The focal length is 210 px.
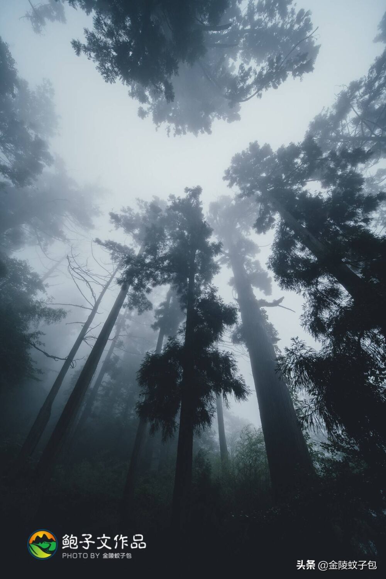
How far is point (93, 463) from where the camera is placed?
47.7 feet

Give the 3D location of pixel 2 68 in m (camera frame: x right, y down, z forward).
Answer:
(-16.53, -19.13, 17.78)

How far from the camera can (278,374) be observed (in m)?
9.55

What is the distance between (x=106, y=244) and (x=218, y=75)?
668 inches

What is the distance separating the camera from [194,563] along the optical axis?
5047 millimetres

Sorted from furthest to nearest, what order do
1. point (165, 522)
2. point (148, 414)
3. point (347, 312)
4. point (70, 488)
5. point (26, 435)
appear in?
point (26, 435) → point (70, 488) → point (165, 522) → point (148, 414) → point (347, 312)

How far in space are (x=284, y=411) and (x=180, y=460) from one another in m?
5.39

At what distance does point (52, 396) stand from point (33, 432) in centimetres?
176

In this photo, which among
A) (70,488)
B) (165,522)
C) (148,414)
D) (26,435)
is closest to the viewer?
(148,414)

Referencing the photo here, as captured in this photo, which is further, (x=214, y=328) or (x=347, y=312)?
(x=214, y=328)

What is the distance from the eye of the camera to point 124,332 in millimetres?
35375

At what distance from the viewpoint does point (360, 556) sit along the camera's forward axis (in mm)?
5176

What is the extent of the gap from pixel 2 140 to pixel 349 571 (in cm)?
3204

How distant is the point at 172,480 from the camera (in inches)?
453

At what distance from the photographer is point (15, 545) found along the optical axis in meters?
5.20

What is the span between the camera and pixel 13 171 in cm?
1695

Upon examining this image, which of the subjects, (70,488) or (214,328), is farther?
(70,488)

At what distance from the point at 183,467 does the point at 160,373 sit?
7.33 feet

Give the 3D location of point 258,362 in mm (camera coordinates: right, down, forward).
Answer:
(3323, 3717, 10492)

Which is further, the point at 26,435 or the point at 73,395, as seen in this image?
the point at 26,435

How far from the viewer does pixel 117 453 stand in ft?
52.9

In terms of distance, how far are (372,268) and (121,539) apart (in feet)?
31.2

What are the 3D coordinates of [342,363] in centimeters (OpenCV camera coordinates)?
(282, 138, 387)
